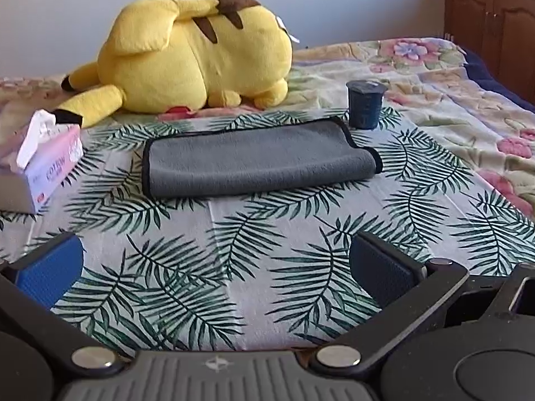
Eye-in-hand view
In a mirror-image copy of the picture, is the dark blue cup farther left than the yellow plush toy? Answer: Yes.
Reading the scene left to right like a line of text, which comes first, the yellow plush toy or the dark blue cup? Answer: The yellow plush toy.
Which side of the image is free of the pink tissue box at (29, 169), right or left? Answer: Right.
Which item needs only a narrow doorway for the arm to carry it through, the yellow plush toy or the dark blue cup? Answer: The dark blue cup.
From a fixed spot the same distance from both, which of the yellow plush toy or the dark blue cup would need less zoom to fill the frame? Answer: The yellow plush toy.
